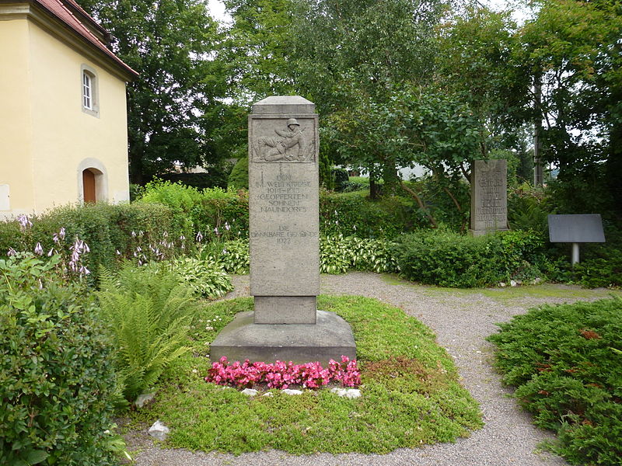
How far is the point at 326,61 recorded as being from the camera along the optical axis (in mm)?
16344

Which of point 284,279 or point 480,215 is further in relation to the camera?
point 480,215

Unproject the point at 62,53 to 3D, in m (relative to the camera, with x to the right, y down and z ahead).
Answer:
(-6.48, -4.68, 11.42)

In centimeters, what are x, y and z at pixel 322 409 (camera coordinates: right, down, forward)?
(10, 150, 371)

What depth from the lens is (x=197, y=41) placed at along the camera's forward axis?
77.8 ft

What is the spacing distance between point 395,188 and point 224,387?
10407 mm

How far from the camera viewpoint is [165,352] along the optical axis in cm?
401

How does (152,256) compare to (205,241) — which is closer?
(152,256)

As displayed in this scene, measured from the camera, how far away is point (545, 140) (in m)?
10.5

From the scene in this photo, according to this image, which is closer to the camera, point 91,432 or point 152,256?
point 91,432

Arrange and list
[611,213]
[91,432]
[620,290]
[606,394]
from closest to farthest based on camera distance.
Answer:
[91,432]
[606,394]
[620,290]
[611,213]

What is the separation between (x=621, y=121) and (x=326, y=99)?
972cm

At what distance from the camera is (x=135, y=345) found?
384cm

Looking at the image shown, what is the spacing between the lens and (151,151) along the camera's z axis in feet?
76.3

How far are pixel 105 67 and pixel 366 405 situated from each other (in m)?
14.3

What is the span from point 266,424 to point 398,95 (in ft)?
30.3

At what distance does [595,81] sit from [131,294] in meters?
9.72

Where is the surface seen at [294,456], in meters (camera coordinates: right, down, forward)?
(-0.12, 1.62, 3.18)

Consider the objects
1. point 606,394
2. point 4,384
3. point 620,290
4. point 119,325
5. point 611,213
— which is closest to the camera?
point 4,384

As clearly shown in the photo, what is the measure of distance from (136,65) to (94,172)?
426 inches

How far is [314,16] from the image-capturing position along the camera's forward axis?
1730 cm

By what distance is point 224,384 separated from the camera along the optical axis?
423 centimetres

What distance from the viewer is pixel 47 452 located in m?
2.25
